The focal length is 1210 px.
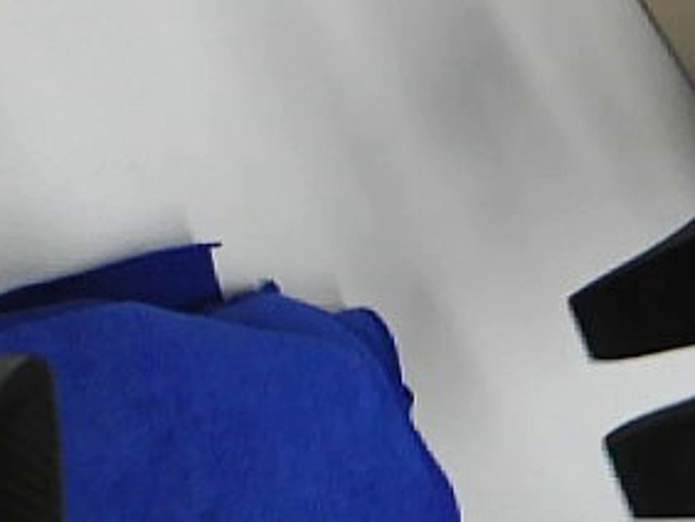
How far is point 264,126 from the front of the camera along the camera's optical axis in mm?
445

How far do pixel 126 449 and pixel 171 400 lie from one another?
1.9 centimetres

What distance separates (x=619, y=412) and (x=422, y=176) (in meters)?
0.135

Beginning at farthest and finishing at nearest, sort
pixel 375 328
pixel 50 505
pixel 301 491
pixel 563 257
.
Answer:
pixel 563 257, pixel 375 328, pixel 301 491, pixel 50 505

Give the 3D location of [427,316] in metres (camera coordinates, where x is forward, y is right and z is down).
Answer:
(0.473, 0.031, 0.021)

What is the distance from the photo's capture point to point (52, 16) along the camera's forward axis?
1.328 feet

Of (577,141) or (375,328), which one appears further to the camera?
(577,141)

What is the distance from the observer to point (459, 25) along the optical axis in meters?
0.511

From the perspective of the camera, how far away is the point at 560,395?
50.5 centimetres

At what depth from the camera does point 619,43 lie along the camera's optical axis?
568 mm

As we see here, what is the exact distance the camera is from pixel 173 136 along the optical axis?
42.3cm

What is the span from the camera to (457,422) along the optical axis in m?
0.472

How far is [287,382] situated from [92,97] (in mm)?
118

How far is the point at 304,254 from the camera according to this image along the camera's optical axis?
1.461 feet

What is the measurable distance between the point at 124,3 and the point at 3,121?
0.063 m

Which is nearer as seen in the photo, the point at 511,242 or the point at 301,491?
the point at 301,491

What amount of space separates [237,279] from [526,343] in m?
0.134

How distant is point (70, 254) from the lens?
39.5cm

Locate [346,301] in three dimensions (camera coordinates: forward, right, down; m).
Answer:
(0.452, 0.000, 0.015)

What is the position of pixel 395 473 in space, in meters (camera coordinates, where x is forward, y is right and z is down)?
(0.398, 0.016, 0.067)

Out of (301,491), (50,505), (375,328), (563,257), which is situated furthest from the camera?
(563,257)

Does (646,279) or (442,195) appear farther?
(442,195)

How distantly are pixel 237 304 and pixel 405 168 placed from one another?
0.102 metres
